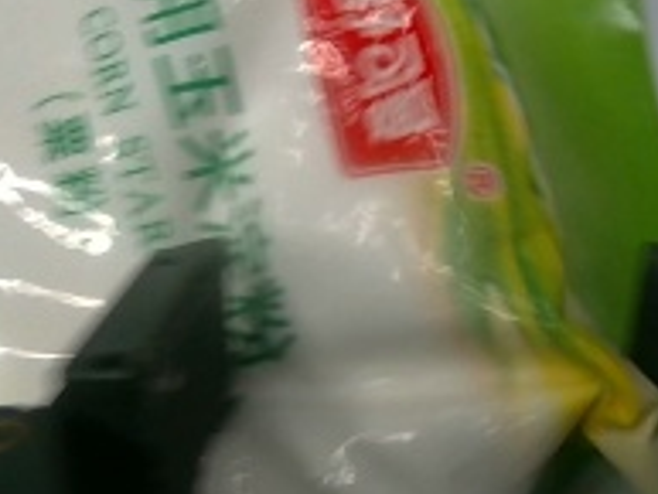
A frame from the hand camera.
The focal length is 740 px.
I'd like the distance from the camera to the surface at 536,451.
Answer: About 8.1 centimeters.
Distance of the bag located at 151,165 from camera < 20 centimeters? Return a boolean.
Answer: True
Distance from the surface at 386,172 to the bag located at 151,165?
Answer: Approximately 3.3 centimeters.
Which one is deeper in the image, the surface at 506,216 or the surface at 110,63?
Answer: The more distant is the surface at 110,63.
From the camera, how far is the surface at 284,15?
Answer: That's 11.7 centimeters.
Give the depth of the surface at 386,172 relative to the camera.
Answer: 10.3 centimeters from the camera.
distance camera the surface at 322,345
Answer: 9.3 centimeters.
Give me the depth of the surface at 605,107.
Answer: 12.2 centimeters, roughly.
